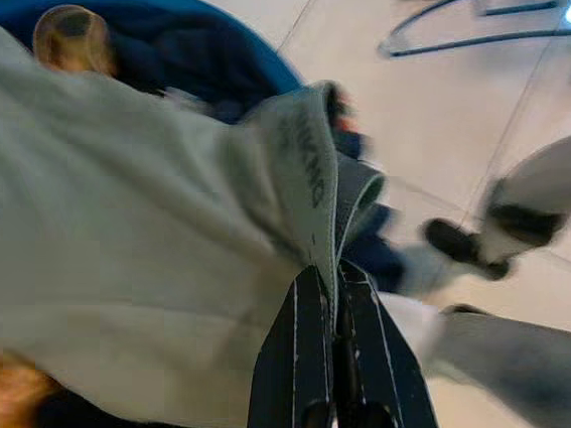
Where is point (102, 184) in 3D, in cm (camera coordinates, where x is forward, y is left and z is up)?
(15.8, 7.0, 1.1)

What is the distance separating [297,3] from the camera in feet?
3.087

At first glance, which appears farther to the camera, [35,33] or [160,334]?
[35,33]

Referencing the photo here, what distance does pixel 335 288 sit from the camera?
8.8 centimetres

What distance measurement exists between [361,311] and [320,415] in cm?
2.2

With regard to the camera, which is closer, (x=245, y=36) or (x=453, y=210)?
(x=245, y=36)

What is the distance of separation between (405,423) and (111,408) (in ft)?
0.367

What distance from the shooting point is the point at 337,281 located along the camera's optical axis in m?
0.089

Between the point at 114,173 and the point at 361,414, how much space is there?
130 millimetres

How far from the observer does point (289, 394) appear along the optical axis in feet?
0.218

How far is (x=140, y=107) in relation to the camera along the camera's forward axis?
0.550 ft

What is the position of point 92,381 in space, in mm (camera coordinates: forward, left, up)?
(139, 66, -57)

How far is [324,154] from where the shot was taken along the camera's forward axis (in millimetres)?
108

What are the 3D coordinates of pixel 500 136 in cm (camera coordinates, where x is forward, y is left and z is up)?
(83.1, -44.2, 16.0)

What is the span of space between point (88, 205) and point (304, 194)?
0.090 meters

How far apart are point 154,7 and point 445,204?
0.720 meters

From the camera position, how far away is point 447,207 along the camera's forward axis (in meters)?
0.836

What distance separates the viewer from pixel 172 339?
12.8 centimetres

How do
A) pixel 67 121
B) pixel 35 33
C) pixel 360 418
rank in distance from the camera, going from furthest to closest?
pixel 35 33, pixel 67 121, pixel 360 418

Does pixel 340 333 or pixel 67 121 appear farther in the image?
pixel 67 121

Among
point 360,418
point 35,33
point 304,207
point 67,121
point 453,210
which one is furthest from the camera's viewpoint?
point 453,210

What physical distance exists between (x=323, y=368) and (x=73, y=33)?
0.827ft

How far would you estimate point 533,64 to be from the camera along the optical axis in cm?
87.4
